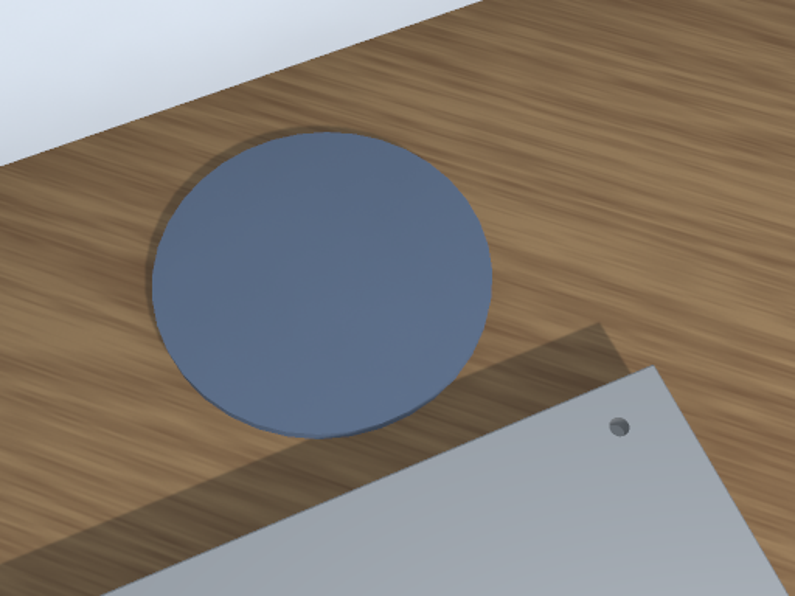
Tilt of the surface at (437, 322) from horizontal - 0 degrees
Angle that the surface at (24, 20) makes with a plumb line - 0 degrees
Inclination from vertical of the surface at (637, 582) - 90 degrees
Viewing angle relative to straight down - 26 degrees
